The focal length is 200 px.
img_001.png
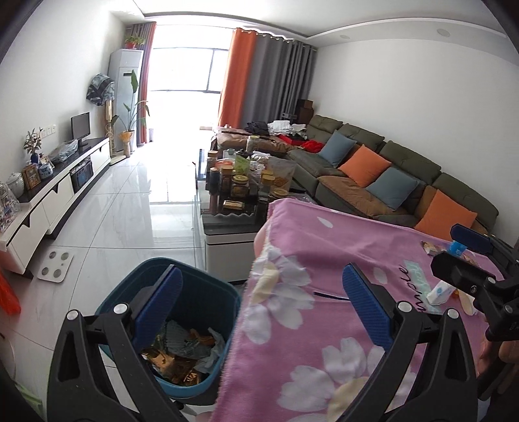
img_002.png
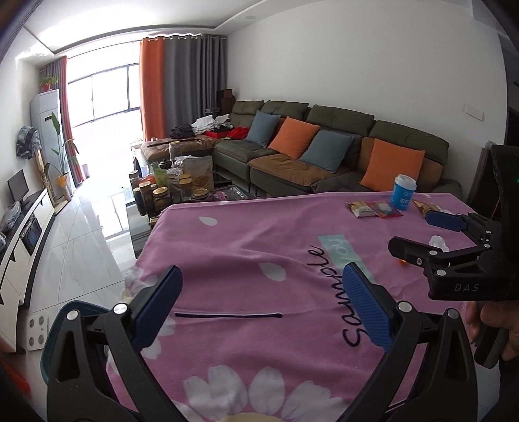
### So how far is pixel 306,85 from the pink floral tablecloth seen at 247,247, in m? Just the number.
2.38

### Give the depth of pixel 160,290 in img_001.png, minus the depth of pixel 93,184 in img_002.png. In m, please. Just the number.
-2.29

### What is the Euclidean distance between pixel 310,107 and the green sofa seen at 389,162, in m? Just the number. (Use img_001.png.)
2.23

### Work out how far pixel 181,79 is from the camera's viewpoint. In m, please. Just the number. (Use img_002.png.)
2.81

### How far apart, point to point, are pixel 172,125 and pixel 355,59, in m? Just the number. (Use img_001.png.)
3.71

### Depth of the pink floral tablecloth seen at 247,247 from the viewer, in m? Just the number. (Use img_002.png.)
0.29

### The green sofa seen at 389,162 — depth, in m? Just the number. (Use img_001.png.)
1.58

